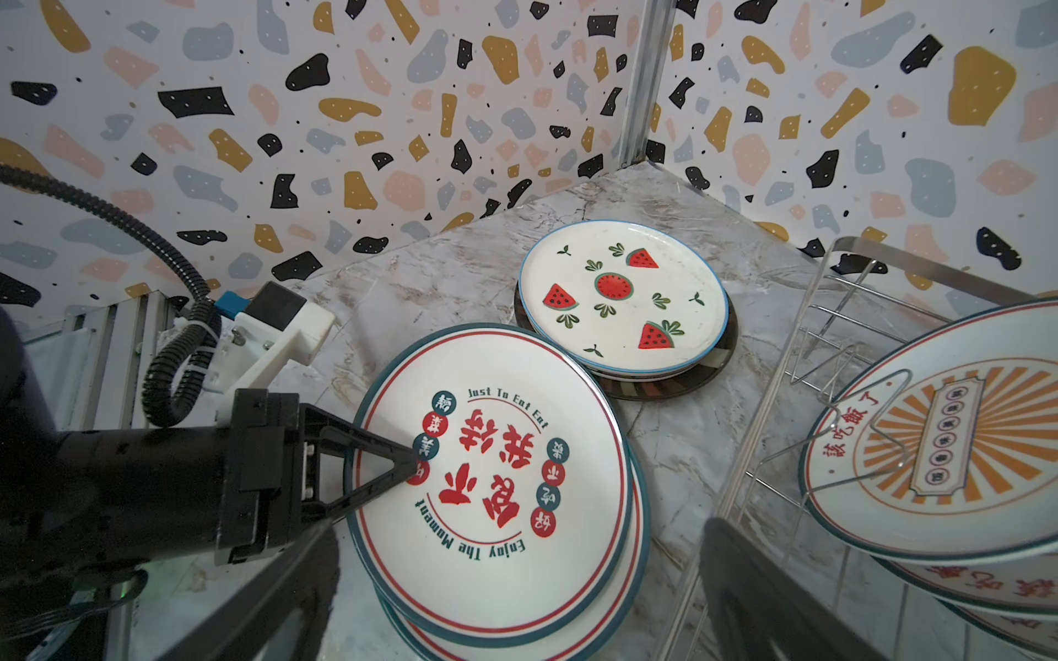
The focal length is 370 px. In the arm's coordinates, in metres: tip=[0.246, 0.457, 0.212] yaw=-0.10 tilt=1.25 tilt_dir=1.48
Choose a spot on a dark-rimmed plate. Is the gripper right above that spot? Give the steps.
Dark-rimmed plate: pixel (658, 390)
Spot straight below the gripper: (522, 638)
Offset right in the image ≈ 0.118 m
Offset up in the image ≈ 0.156 m
Image right, in the arm's axes = (cos(yaw), sin(yaw)) = (cos(-0.10), sin(-0.10)) = (0.995, -0.100)
Image up, in the arm's axes = (-sin(yaw), cos(yaw)) = (0.100, 0.995)
Move = offset right × image right + offset up × image up = 0.118 × (0.995, -0.100) + 0.156 × (0.100, 0.995) = (0.133, 0.143) m
Target = tip + move = (0.246, 0.457) + (0.133, 0.143) = (0.379, 0.600) m
Length of the move = √(0.133² + 0.143²) = 0.195 m
Lined up (within 0.02 m)? 0.195 ≥ 0.02, so no
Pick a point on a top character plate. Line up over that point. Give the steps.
Top character plate: pixel (492, 578)
Spot straight below the gripper: (522, 638)
Offset right in the image ≈ -0.019 m
Offset up in the image ≈ 0.028 m
Image right, in the arm's axes = (cos(yaw), sin(yaw)) = (cos(-0.10), sin(-0.10)) = (0.995, -0.100)
Image up, in the arm's axes = (-sin(yaw), cos(yaw)) = (0.100, 0.995)
Move = offset right × image right + offset up × image up = -0.019 × (0.995, -0.100) + 0.028 × (0.100, 0.995) = (-0.016, 0.030) m
Target = tip + move = (0.246, 0.457) + (-0.016, 0.030) = (0.230, 0.487) m
Length of the move = √((-0.016)² + 0.030²) = 0.034 m
Lined up already (within 0.02 m)? 0.034 ≥ 0.02, so no
